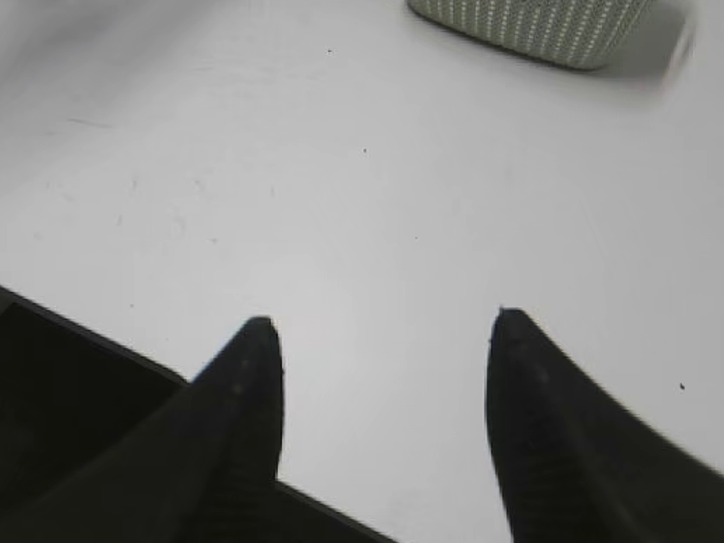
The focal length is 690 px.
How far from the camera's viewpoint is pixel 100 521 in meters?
0.067

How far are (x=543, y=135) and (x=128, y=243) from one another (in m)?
0.279

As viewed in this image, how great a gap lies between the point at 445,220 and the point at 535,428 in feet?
1.105

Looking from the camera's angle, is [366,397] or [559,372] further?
[366,397]

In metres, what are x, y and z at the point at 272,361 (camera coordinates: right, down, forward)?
(-0.014, 0.014, 0.109)

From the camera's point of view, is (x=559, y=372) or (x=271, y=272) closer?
(x=559, y=372)

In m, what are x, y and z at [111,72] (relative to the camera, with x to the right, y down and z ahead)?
(-0.178, -0.142, 0.494)

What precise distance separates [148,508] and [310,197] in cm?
37.2

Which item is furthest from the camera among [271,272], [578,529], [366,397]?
[271,272]

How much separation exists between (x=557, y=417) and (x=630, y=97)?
1.513 ft

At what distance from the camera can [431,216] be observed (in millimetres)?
427

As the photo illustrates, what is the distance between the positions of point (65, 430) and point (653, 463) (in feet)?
3.858

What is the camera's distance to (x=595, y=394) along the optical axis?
91 mm

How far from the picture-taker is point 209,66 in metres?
0.500

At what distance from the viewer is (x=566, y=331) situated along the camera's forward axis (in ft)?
1.259

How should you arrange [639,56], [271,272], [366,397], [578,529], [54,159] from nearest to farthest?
[578,529], [366,397], [271,272], [54,159], [639,56]

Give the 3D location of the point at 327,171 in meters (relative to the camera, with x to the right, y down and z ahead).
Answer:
(-0.022, -0.065, 0.446)

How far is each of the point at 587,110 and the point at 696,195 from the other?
3.82 inches

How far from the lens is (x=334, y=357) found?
0.375 metres

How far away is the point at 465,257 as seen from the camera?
1.348 ft

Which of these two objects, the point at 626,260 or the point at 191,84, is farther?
the point at 191,84

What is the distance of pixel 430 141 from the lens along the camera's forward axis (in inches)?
18.22

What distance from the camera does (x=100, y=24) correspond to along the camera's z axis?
1.712ft
